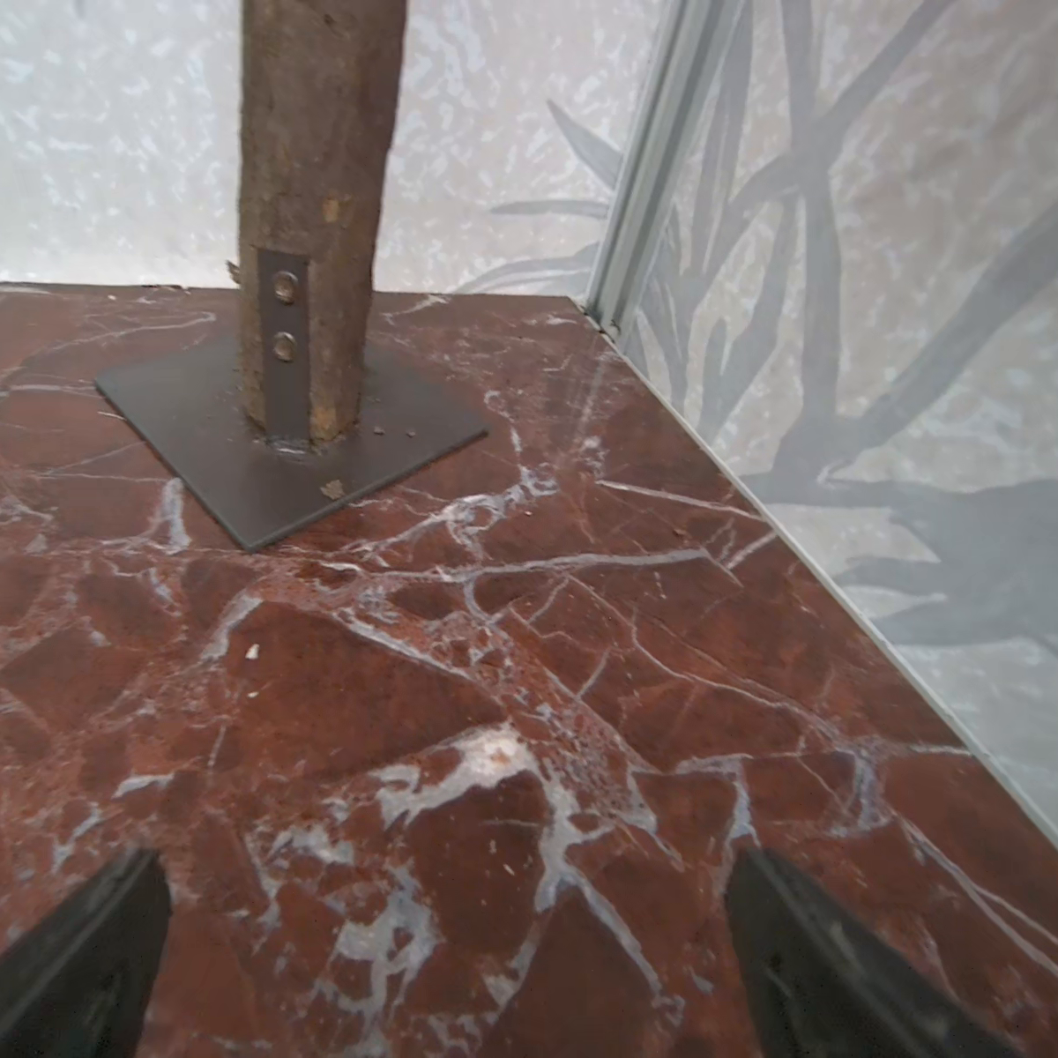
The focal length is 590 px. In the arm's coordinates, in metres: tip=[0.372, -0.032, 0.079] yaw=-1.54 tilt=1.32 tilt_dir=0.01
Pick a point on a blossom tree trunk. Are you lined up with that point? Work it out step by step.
Blossom tree trunk: at (319, 183)
Going straight down, the gripper lands at: (416, 1002)
Gap right in the image ≈ -0.056 m
Gap up in the image ≈ 0.204 m
Image right, in the arm's axes = (cos(yaw), sin(yaw)) = (cos(-1.54), sin(-1.54)) = (0.031, -1.000)
Image up, in the arm's axes = (-sin(yaw), cos(yaw)) = (1.000, 0.031)
Move = gap right * image right + gap up * image up = -0.056 * (0.031, -1.000) + 0.204 * (1.000, 0.031) = (0.202, 0.062) m
New position = tip + move = (0.372, -0.032) + (0.202, 0.062) = (0.574, 0.030) m
Distance to move = sqrt(0.202^2 + 0.062^2) = 0.211 m
Lined up (within 0.02 m)? 0.211 >= 0.02, so no
